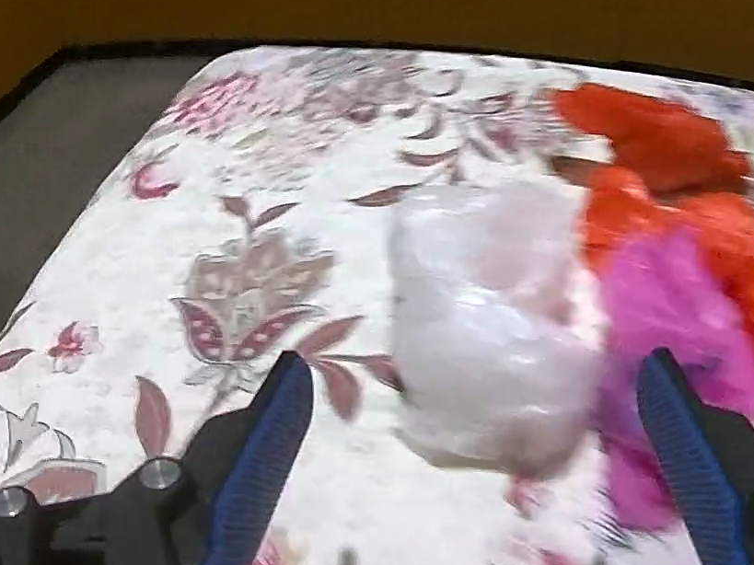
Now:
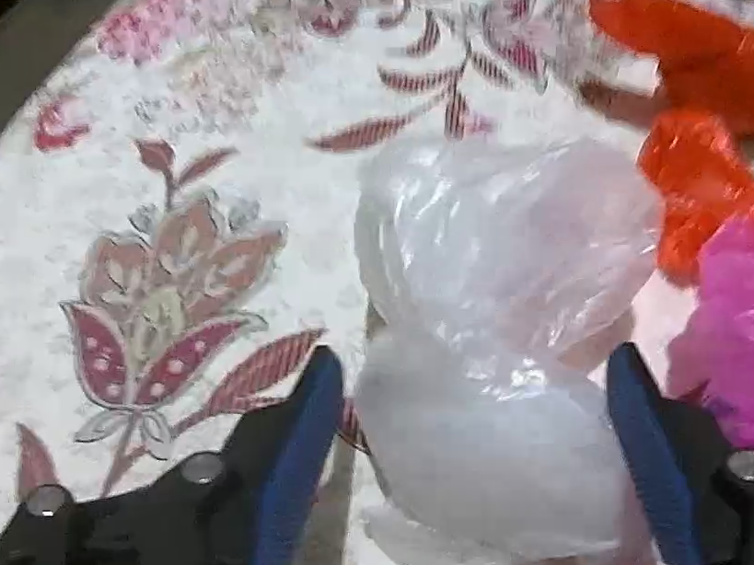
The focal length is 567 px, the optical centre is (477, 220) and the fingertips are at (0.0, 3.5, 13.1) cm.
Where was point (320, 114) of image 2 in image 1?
[357, 180]
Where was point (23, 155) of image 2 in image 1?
[124, 201]
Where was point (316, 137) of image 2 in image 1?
[355, 196]
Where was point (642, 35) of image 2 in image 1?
[591, 118]
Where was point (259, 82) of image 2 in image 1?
[308, 156]
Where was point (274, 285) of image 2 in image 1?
[330, 289]
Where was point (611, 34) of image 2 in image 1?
[569, 119]
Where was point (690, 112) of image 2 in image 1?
[617, 171]
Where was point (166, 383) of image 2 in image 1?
[254, 347]
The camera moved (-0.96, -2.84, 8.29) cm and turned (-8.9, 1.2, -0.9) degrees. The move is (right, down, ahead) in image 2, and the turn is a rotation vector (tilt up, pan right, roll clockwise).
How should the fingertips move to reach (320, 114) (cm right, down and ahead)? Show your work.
In image 1: (357, 180)
Lens distortion: too large to triangulate
Depth ≈ 22.2 cm
Right of the camera ≈ -6.4 cm
Down from the camera ≈ -4.3 cm
From the fingertips = (right, down, depth) − fingertips = (-6.4, -4.3, 22.2) − (0.0, 3.5, 13.1) = (-6.4, -7.8, 9.1) cm
If I closed now, would that point be between the fingertips? no
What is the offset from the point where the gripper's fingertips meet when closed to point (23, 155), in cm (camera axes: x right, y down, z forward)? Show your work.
In image 1: (124, 201)
Lens distortion: too large to triangulate
Depth ≈ 18.6 cm
Right of the camera ≈ -19.7 cm
Down from the camera ≈ -2.8 cm
From the fingertips = (right, down, depth) − fingertips = (-19.7, -2.8, 18.6) − (0.0, 3.5, 13.1) = (-19.7, -6.3, 5.5) cm
If I closed now, would that point be between the fingertips? no
